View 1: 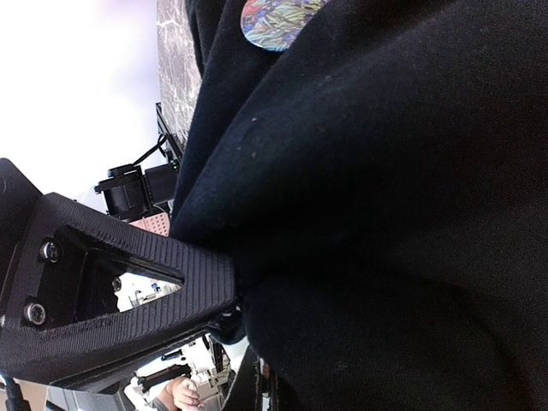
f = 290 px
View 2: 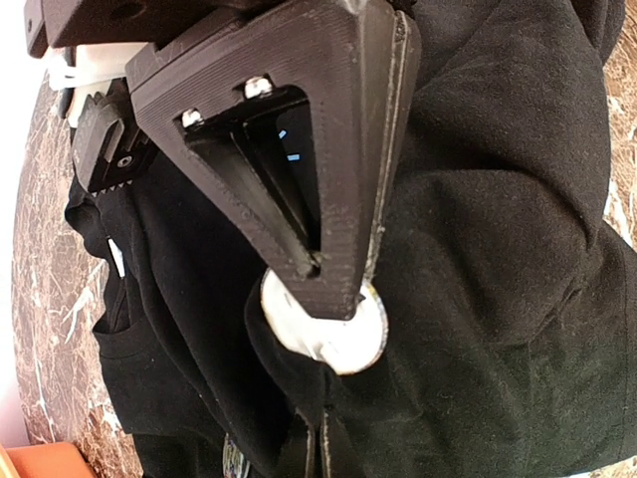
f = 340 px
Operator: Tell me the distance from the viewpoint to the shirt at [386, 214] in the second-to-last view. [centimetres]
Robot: 7.0 cm or so.
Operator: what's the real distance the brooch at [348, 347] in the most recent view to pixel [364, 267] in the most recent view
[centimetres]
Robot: Looks like 2.8 cm.
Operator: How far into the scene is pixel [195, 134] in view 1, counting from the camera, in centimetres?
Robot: Roughly 9.9 cm from the viewpoint.
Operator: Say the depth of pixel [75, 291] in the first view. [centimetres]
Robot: About 8.6 cm.
